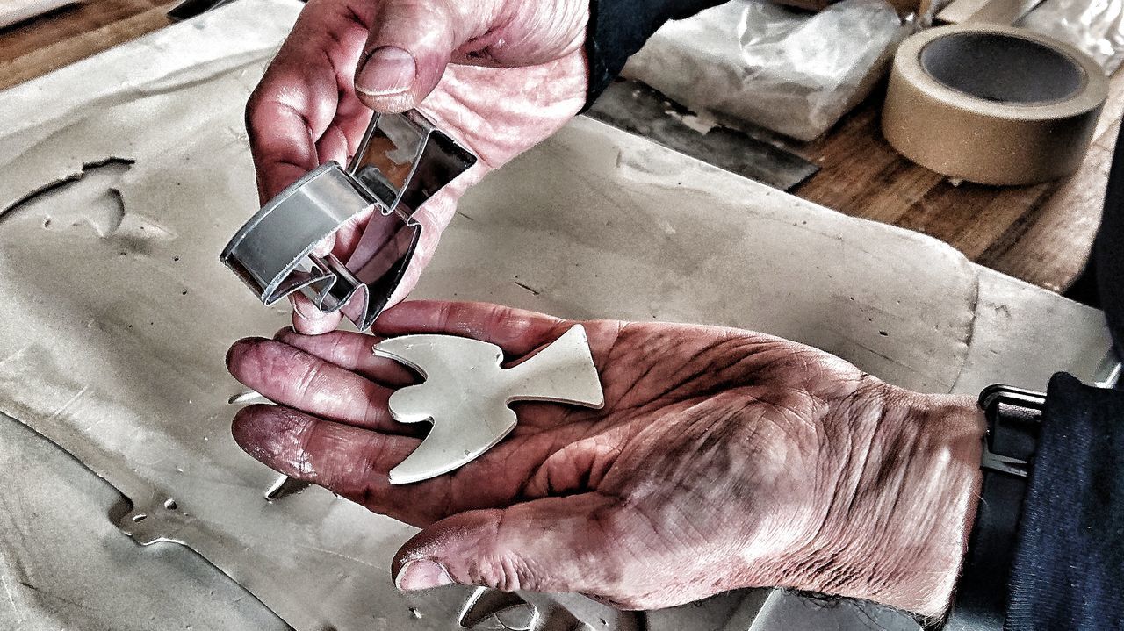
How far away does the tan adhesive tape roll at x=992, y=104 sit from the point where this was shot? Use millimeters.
619 mm

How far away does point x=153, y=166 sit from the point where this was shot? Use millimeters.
591 mm

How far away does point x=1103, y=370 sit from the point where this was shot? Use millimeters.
483 mm

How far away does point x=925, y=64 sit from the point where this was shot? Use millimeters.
660 mm

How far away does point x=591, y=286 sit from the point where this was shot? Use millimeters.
533 mm

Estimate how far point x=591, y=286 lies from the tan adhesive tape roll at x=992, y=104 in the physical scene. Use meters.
0.245 m

